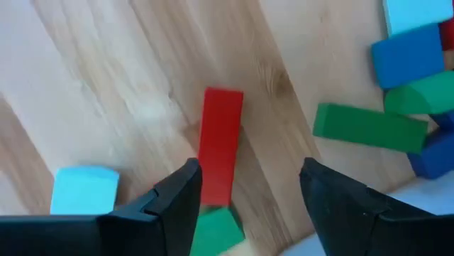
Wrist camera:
Is the red bar at (223, 103) sitting left or right of the fingertips?
(1) left
(2) right
=> (1) left
fingertips to the teal block at (86, 184) under 20 centimetres?
(1) Yes
(2) No
=> (1) Yes
Across and up/down, how far is the green block at (347, 124) from where the TCP is pointing?
(1) right by 7 centimetres / up by 1 centimetre
(2) left by 7 centimetres / up by 1 centimetre
=> (1) right by 7 centimetres / up by 1 centimetre
Let me know the depth of the red bar at (223, 103).
(1) 9 centimetres
(2) 14 centimetres
(3) 6 centimetres
(4) 21 centimetres
=> (2) 14 centimetres
how far ahead of the gripper tips is the green block at (347, 124) along its axis
(1) 5 centimetres
(2) 9 centimetres
(3) 3 centimetres
=> (1) 5 centimetres
